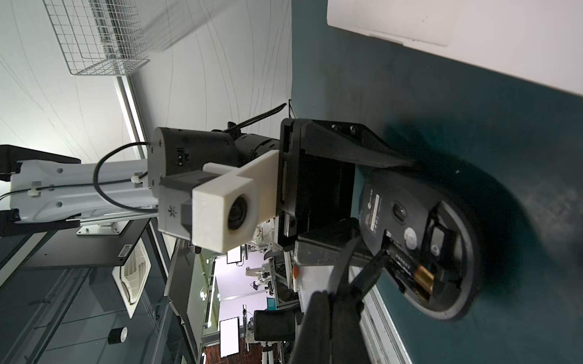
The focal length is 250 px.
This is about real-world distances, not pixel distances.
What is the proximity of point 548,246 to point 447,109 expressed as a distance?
0.072 meters

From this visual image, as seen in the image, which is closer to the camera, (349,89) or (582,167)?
(582,167)

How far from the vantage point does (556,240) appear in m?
0.081

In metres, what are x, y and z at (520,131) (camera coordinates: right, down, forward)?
(0.090, -0.019, 0.089)

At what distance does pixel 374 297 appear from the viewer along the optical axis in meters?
0.229

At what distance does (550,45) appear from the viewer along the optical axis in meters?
0.072

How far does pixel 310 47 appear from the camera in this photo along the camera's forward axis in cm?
39.5

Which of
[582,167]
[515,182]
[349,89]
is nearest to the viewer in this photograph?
[582,167]

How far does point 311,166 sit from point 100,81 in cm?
66.5

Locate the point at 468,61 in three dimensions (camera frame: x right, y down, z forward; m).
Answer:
(0.082, -0.052, 0.105)

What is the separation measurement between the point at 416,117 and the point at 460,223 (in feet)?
0.240

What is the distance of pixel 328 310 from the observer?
79 mm

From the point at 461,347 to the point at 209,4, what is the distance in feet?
2.198

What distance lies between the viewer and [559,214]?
7.9 centimetres

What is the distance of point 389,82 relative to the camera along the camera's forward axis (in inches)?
6.92

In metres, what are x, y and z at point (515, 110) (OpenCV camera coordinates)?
(0.089, -0.026, 0.090)

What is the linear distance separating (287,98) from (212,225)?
587 mm

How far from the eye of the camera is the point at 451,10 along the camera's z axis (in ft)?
0.361

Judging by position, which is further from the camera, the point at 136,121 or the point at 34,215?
the point at 136,121

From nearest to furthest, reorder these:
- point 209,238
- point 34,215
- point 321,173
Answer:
point 209,238, point 321,173, point 34,215

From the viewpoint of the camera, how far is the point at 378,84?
0.191m

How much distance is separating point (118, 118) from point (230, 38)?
0.335 meters

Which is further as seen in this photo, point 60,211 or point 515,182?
point 60,211
